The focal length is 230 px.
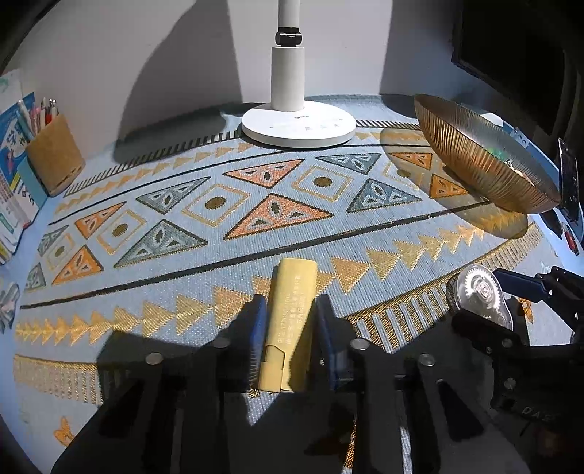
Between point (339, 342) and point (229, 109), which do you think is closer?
point (339, 342)

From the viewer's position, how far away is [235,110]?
0.318 metres

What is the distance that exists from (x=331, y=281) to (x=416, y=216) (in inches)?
4.14

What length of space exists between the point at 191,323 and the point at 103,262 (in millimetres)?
108

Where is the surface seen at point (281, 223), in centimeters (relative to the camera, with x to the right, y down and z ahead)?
(-0.6, -1.5, 16.8)

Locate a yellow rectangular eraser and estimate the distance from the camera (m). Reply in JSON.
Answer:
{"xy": [290, 322], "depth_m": 0.111}

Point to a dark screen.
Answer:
[519, 43]

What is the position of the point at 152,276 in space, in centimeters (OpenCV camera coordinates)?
(-9.8, 2.3, 13.8)

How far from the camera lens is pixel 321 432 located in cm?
8.2

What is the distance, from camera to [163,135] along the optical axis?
0.917ft

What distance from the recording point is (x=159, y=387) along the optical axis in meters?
0.052

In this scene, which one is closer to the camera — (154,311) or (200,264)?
(154,311)

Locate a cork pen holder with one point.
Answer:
[55, 154]

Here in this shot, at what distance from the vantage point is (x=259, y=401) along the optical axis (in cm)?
9.3

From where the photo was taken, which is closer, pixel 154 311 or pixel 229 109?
pixel 154 311

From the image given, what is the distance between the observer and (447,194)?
0.659 feet

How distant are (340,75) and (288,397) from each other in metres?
0.446

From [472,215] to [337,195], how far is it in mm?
155

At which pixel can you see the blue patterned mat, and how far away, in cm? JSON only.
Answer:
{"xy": [255, 218], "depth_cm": 17.2}

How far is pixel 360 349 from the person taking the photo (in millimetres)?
74

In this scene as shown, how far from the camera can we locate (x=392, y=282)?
0.451 ft
